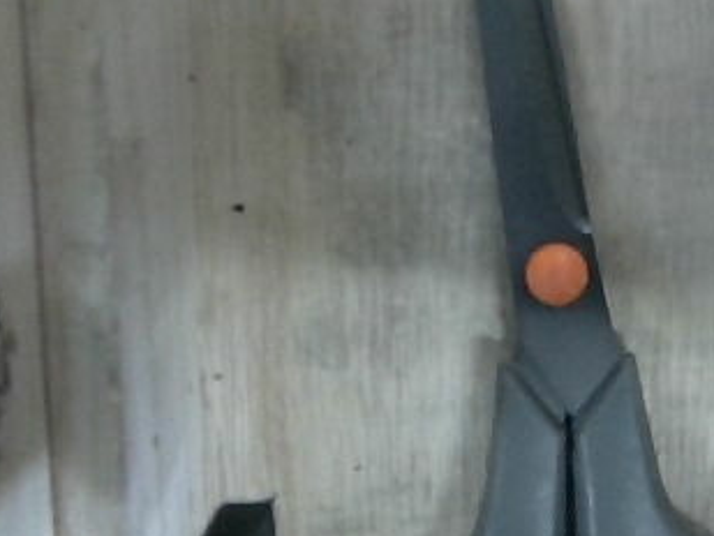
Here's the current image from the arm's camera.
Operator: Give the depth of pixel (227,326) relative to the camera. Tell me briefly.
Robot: Roughly 17 cm from the viewpoint.
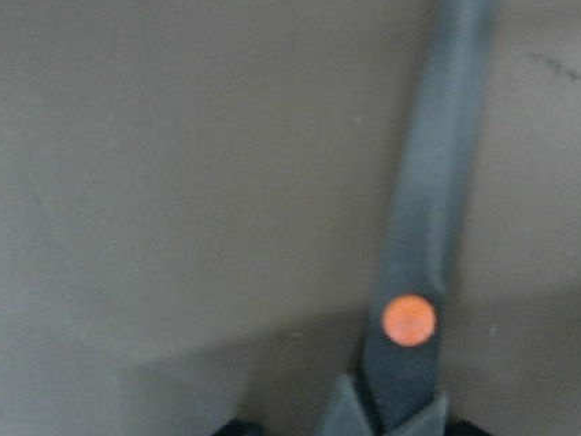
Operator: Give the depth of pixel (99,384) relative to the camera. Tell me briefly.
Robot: Roughly 14 cm from the viewpoint.
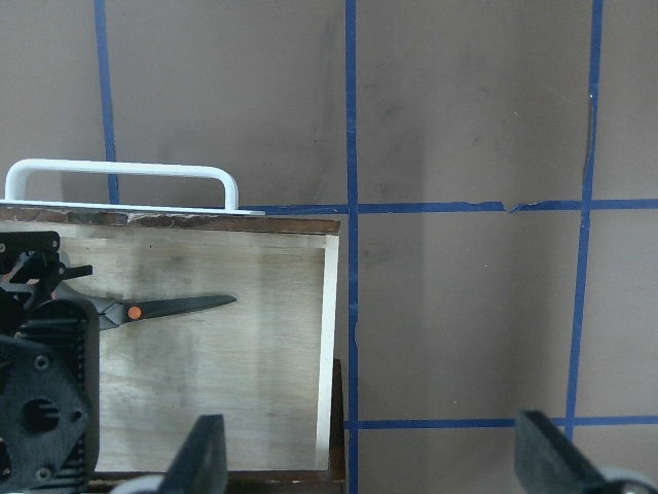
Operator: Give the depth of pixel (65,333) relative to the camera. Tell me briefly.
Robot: Roughly 23 cm from the viewpoint.
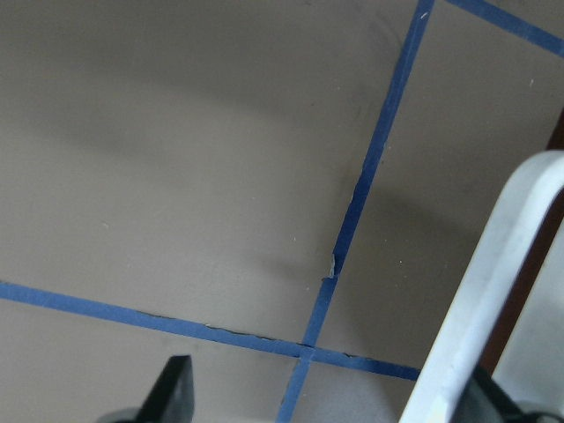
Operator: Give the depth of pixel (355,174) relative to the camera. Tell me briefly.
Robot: Roughly 26 cm from the viewpoint.
